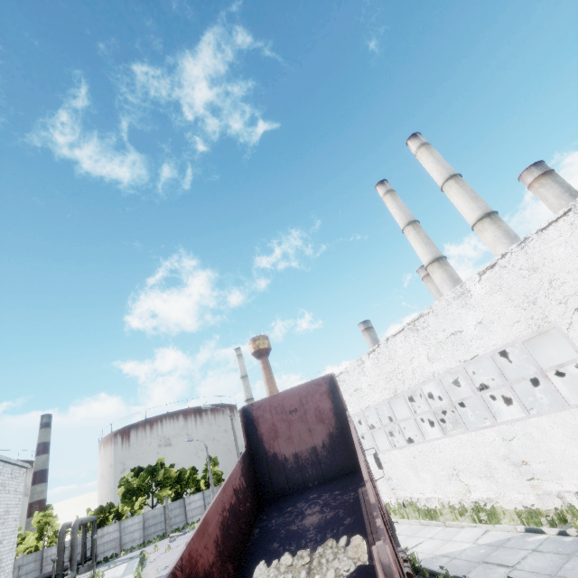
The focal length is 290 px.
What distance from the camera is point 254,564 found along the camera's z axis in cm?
560

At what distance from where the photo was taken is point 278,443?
8.28m

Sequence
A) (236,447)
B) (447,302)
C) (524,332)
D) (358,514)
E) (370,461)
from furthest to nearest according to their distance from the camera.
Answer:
(236,447), (370,461), (447,302), (524,332), (358,514)

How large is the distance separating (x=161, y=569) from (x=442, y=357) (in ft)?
84.5

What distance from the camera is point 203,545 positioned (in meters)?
4.89

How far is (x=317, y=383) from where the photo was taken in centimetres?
884

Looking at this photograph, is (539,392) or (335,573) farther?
(539,392)

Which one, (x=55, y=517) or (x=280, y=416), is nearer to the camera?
(x=280, y=416)

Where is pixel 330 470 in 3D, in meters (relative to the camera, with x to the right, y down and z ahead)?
(1.11, 4.79, 7.65)

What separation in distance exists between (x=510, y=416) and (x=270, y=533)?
1687 centimetres

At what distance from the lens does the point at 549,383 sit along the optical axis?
970 centimetres

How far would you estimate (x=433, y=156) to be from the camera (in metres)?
34.0

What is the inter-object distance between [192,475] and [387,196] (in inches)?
2332

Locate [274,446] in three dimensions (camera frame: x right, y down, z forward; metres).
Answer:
(-0.43, 4.51, 8.27)

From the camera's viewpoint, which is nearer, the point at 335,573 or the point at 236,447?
the point at 335,573

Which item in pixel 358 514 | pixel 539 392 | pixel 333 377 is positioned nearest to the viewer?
pixel 358 514

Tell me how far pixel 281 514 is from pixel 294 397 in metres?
2.83

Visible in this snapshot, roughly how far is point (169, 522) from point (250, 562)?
153 ft

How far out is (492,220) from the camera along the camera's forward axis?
28656 millimetres

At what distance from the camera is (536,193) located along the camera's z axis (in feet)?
211

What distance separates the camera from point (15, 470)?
26.9m

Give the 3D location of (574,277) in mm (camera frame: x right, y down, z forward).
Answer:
(8855, -350, 8953)

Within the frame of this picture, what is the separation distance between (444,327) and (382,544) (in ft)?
39.4
